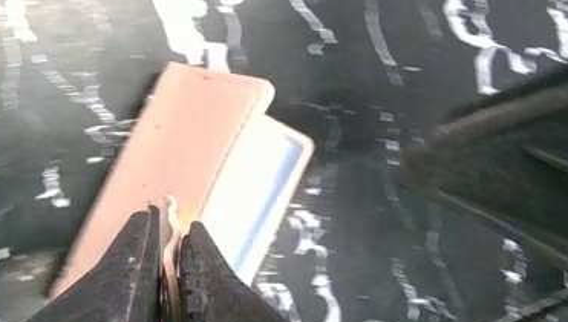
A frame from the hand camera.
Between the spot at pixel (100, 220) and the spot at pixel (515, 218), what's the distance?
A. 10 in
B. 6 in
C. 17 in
B
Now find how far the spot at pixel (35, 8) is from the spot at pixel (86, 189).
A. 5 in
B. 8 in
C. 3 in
C
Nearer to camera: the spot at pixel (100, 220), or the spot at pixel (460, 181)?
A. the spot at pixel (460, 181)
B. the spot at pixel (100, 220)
A
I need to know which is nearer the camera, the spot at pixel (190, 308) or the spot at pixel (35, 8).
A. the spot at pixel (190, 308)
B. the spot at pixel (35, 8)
A
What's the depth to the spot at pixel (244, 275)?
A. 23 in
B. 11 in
B
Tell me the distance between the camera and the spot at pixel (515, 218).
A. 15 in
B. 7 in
B
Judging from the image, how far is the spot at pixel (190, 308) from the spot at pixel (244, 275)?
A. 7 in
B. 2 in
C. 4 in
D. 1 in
A
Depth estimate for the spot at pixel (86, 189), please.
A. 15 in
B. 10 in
B
